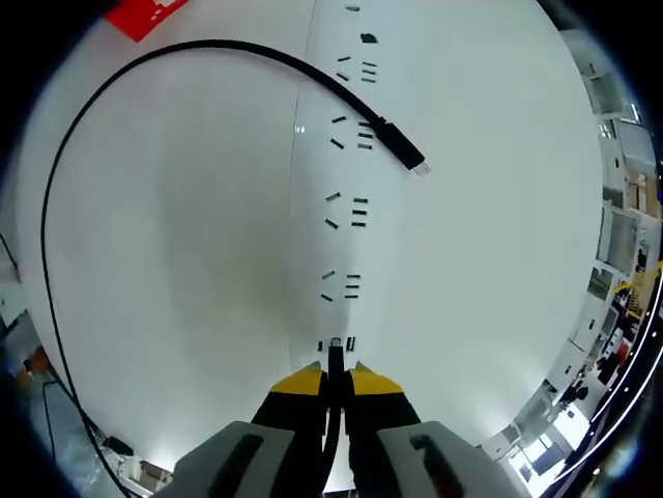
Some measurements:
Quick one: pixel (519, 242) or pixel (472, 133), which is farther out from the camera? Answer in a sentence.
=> Pixel (519, 242) is the more distant one.
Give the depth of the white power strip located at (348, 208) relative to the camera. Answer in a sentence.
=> I'd say 4.3 in.
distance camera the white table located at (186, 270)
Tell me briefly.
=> Around 4.1 in.
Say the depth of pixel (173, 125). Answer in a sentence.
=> It's roughly 3.1 in from the lens.
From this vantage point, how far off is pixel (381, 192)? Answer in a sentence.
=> It's roughly 4.3 in from the lens.
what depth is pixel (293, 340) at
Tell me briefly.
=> 5.0 in or so.
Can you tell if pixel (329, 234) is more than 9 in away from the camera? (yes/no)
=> No
